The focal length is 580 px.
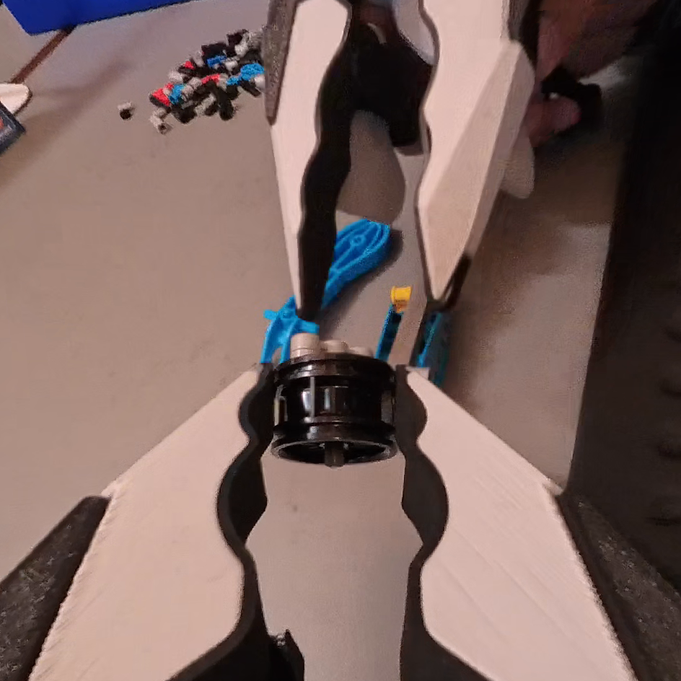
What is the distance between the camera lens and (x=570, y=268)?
24.4 cm

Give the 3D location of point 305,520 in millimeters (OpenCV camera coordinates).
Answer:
(-13, 66, 199)

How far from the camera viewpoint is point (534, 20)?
160 millimetres

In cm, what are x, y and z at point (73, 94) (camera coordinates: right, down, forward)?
(-21.6, -18.9, 50.9)

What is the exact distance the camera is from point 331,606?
0.577 feet

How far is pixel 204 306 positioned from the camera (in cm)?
29.2

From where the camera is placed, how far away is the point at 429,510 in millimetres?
100

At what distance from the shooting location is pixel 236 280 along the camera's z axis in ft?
0.976

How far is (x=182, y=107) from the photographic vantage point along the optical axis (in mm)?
422

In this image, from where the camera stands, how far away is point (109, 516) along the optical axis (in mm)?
85

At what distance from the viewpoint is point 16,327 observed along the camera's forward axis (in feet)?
1.060

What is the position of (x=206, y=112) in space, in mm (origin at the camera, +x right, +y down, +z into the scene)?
(-89, -145, 419)
